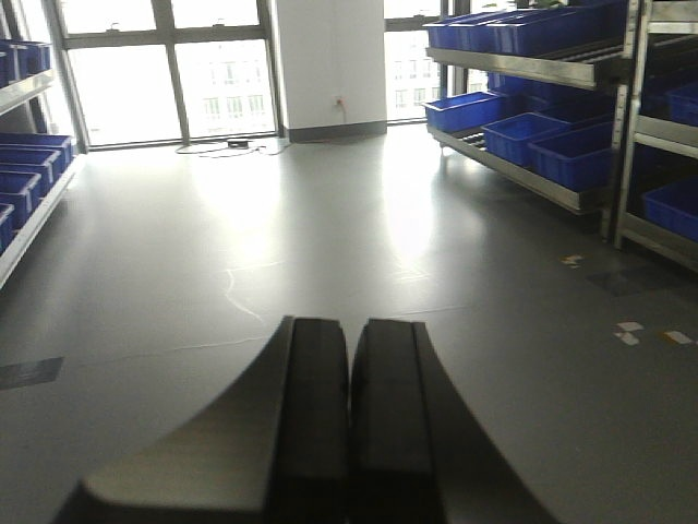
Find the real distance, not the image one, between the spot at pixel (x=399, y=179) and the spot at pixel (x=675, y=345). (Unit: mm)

1854

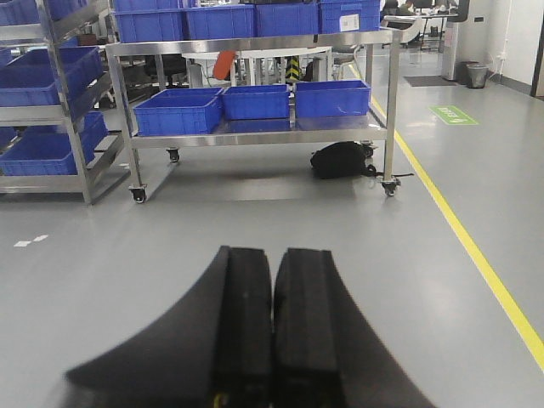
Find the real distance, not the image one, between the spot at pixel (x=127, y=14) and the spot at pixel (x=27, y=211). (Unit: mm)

1220

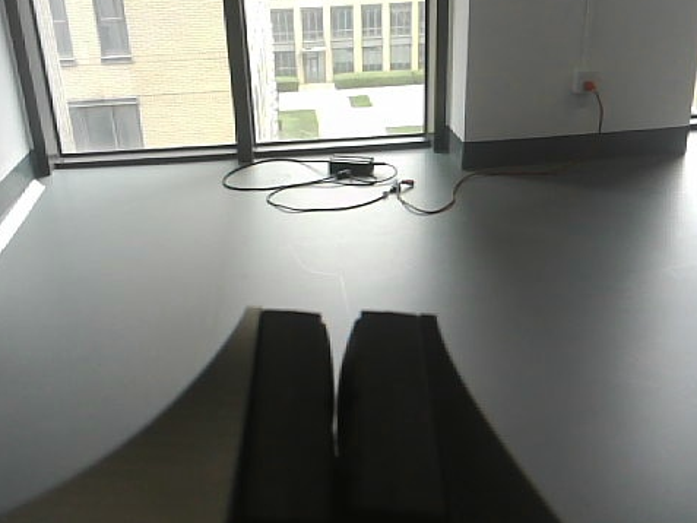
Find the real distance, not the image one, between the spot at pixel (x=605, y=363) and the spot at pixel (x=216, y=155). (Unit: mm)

2019

